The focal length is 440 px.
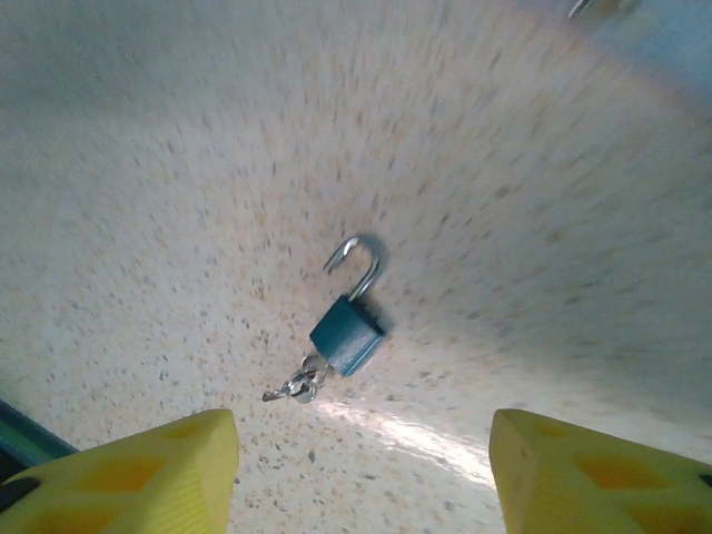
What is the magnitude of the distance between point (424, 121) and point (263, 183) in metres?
0.082

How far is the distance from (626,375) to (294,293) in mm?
132

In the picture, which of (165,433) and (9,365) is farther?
(9,365)

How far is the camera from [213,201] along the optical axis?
22.2cm

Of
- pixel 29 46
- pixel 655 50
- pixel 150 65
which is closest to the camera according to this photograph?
pixel 655 50

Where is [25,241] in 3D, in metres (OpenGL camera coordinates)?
(-0.233, 0.021, -0.302)

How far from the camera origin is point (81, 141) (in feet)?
0.897

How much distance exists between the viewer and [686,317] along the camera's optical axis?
0.435ft

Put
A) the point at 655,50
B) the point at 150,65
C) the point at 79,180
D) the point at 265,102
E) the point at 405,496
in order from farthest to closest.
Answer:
the point at 79,180 > the point at 150,65 > the point at 265,102 > the point at 405,496 > the point at 655,50

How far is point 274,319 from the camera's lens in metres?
0.203

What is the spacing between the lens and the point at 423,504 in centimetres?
17.0

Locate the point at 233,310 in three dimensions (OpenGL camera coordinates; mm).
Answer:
(-61, -19, -215)

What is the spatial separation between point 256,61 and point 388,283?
12.7 centimetres

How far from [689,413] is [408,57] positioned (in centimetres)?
15.9

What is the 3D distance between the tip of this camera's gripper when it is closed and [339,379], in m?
0.095

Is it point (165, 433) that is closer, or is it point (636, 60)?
point (165, 433)

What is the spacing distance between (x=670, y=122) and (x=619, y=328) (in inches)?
2.63

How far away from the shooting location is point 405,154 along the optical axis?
0.175m

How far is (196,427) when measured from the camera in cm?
8.2

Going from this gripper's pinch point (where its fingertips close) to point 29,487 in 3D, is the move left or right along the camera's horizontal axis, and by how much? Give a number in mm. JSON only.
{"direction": "left", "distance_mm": 49}

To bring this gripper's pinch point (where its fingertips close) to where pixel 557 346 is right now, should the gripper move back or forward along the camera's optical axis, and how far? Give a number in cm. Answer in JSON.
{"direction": "forward", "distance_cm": 5.6}

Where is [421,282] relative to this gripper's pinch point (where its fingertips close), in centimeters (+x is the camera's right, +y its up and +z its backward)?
(2.3, 3.0, -7.8)

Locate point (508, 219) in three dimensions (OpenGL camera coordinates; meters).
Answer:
(0.055, 0.019, -0.157)

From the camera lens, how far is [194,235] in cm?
22.8

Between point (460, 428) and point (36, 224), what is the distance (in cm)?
30.6

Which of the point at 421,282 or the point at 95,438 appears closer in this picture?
the point at 421,282

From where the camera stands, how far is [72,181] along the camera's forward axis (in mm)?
277
